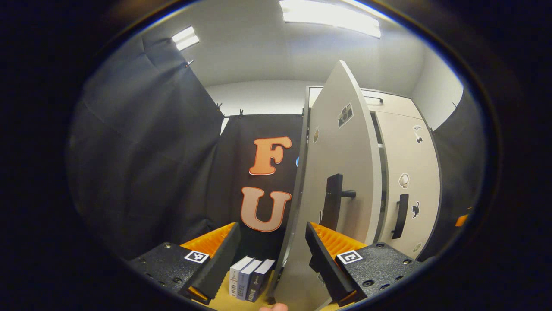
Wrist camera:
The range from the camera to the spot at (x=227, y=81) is 230.8cm.
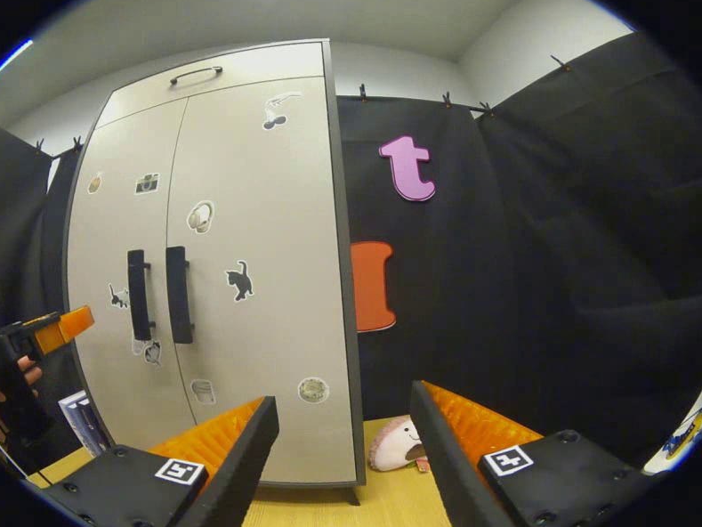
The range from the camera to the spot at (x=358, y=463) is 37.0cm.
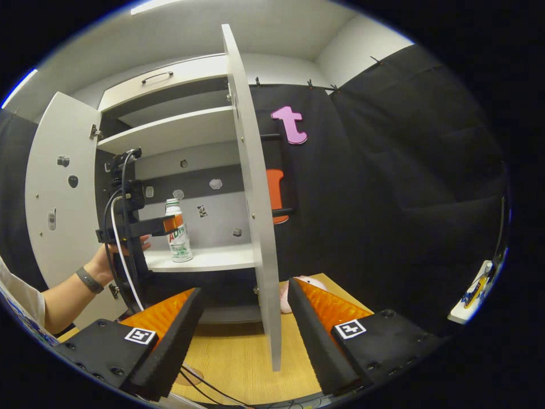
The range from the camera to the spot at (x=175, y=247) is 42.5cm.
